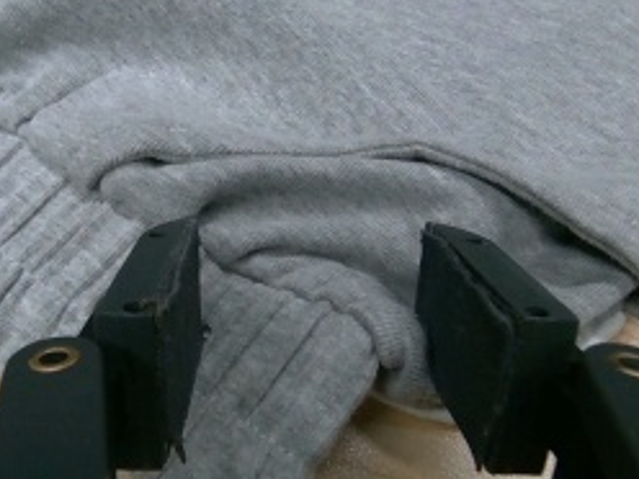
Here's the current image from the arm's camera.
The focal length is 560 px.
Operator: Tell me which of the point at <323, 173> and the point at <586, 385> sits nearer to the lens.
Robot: The point at <586, 385> sits closer.
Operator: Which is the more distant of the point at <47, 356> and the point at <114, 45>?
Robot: The point at <114, 45> is farther.
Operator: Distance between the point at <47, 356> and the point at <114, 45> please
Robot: They're about 3.5 inches apart.
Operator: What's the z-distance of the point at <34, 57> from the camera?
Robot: About 4.9 inches from the camera.
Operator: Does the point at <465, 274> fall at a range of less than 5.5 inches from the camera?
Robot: Yes.
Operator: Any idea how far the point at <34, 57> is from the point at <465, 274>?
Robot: Looks like 4.2 inches.
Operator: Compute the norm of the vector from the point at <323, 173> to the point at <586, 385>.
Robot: Looks like 2.2 inches.
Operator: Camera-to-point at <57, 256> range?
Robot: It's 3.8 inches away.
